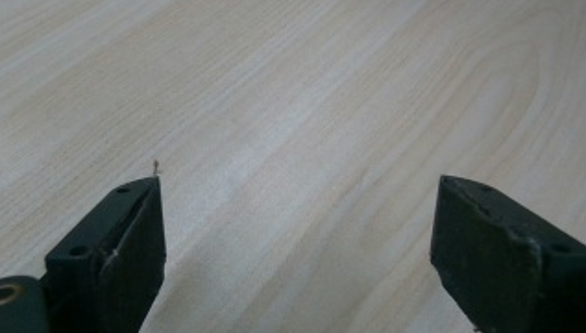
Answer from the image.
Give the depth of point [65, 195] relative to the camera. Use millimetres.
125

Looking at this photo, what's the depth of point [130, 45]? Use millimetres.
156

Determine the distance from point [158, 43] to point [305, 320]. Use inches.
4.7

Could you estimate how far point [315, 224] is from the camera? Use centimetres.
13.1

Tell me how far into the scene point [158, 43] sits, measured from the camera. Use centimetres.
15.8

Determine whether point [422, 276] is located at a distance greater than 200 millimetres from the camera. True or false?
false

